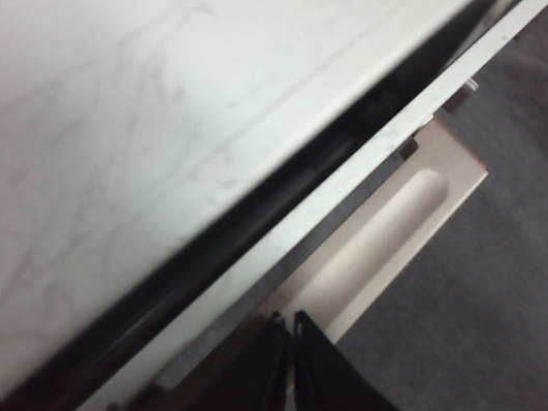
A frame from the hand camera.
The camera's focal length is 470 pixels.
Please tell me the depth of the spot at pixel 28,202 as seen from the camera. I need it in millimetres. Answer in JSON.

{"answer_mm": 114}

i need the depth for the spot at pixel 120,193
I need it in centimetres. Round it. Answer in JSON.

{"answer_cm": 12}

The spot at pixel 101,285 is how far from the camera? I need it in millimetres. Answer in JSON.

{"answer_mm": 110}

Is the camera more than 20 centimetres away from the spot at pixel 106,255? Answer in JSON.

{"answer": false}

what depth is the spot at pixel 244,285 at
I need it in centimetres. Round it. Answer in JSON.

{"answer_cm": 11}

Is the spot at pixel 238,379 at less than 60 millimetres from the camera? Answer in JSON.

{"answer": false}

